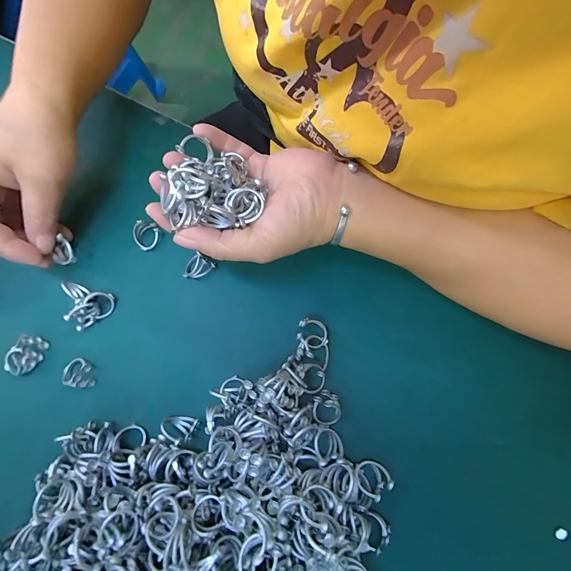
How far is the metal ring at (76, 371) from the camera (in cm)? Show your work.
Edges: (61, 380), (96, 380)
Physical size ≈ 2.6 cm
Size in pixels = 96 − 61 = 35 px
Focal length ≈ 320 px
Distance = focal length × physical size ÷ size in pixels = 320 × 2.6 ÷ 35 = 23.8 cm
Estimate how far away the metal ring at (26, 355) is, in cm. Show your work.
Edges: (42, 337), (9, 373)
Physical size ≈ 3.7 cm
Size in pixels = √((42 − 9)² + (373 − 337)²) = 49 px
Distance = focal length × physical size ÷ size in pixels = 320 × 3.7 ÷ 49 = 24.2 cm
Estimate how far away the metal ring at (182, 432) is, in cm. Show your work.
Edges: (160, 429), (198, 429)
Physical size ≈ 2.6 cm
Size in pixels = 198 − 160 = 38 px
Distance = focal length × physical size ÷ size in pixels = 320 × 2.6 ÷ 38 = 21.9 cm
